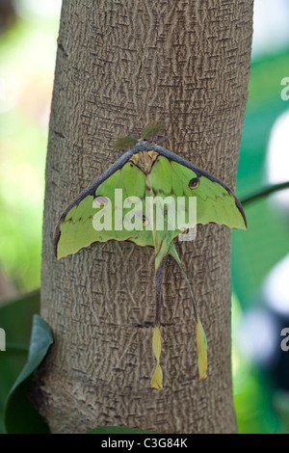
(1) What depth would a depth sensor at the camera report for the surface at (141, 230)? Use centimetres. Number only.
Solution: 40.9
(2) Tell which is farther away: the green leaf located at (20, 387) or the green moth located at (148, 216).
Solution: green leaf
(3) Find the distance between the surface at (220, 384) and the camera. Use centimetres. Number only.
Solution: 48.5
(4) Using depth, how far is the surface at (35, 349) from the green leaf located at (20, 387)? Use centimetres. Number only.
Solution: 2.6
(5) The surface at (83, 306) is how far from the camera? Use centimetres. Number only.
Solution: 45.1
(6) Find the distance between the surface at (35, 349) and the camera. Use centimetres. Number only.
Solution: 47.7
